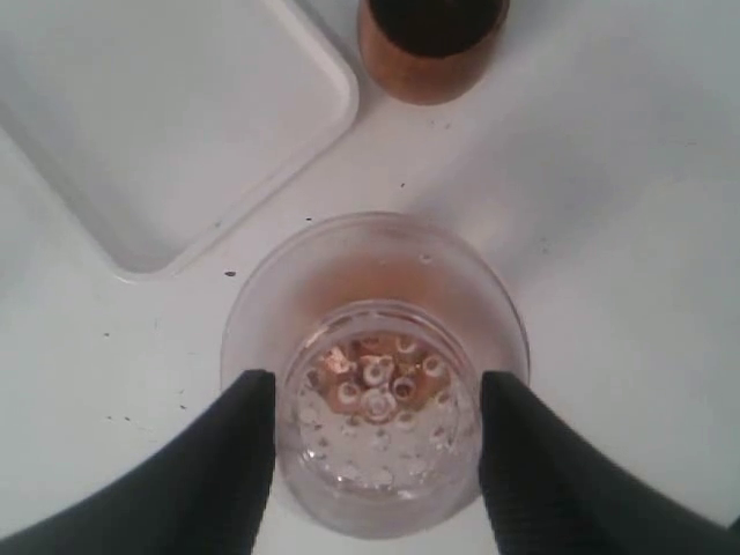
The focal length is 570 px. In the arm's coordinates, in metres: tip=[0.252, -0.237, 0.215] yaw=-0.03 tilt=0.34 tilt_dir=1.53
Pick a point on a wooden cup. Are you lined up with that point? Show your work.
Wooden cup: at (420, 80)
Where the gripper would land: (376, 403)
Gap right in the image ≈ 0.023 m
Gap up in the image ≈ 0.108 m
Image right, in the arm's axes = (cos(yaw), sin(yaw)) = (cos(-0.03), sin(-0.03)) = (1.000, -0.030)
Image up, in the arm's axes = (-sin(yaw), cos(yaw)) = (0.030, 1.000)
Move = gap right * image right + gap up * image up = 0.023 * (1.000, -0.030) + 0.108 * (0.030, 1.000) = (0.026, 0.107) m
Goal = tip + move = (0.252, -0.237) + (0.026, 0.107) = (0.278, -0.130) m
Distance to move = sqrt(0.026^2 + 0.107^2) = 0.110 m
Lined up (within 0.02 m)? 0.110 >= 0.02, so no
